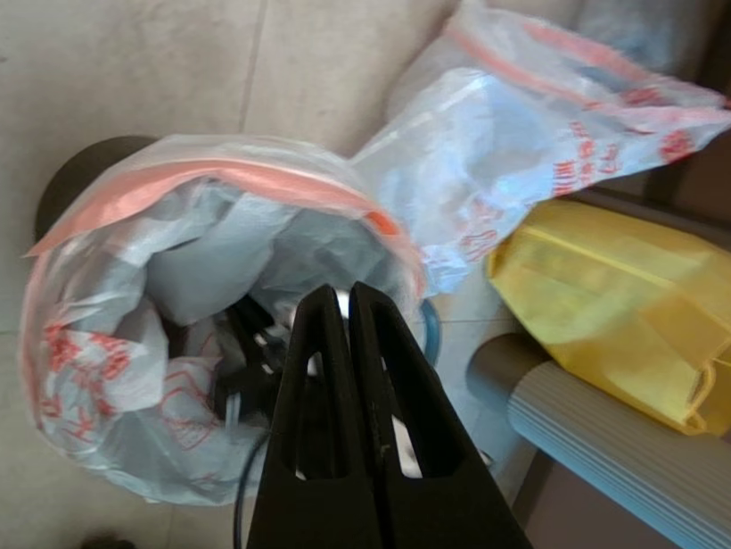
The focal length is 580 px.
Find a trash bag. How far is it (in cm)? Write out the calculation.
Position in the image: (226, 217)
Edges: (57, 448), (339, 158)
Apparent size = √((339 - 57)² + (448 - 158)²) = 405 px
Real size ≈ 24.2 cm
Depth = focal length · real size / apparent size = 580 · 24.2 / 405 = 34.7 cm
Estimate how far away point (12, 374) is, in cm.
59.2
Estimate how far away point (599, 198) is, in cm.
76.4
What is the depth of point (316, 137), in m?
0.651
